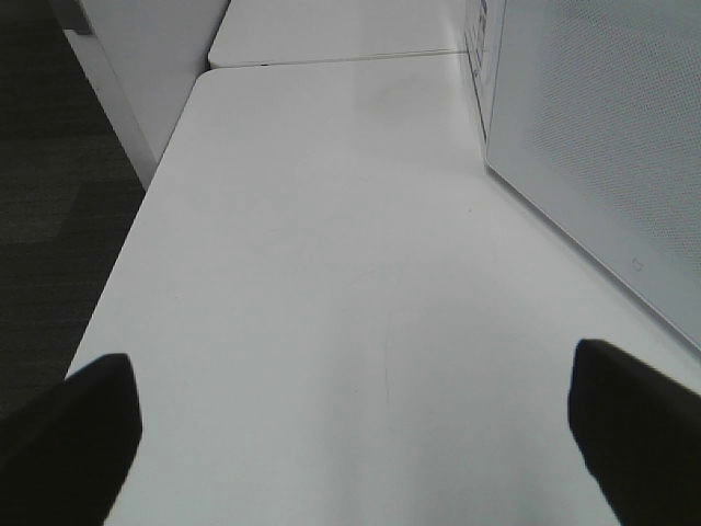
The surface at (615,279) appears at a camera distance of 43.7 cm.
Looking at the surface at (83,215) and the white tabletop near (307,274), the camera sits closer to the white tabletop near (307,274).
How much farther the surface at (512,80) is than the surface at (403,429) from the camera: 8.3 cm.
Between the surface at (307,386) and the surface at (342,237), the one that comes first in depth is the surface at (307,386).
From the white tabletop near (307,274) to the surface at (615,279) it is 25.2 cm.
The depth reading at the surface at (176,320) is 45.0 cm.
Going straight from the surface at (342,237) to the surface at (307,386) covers 15.0 cm.
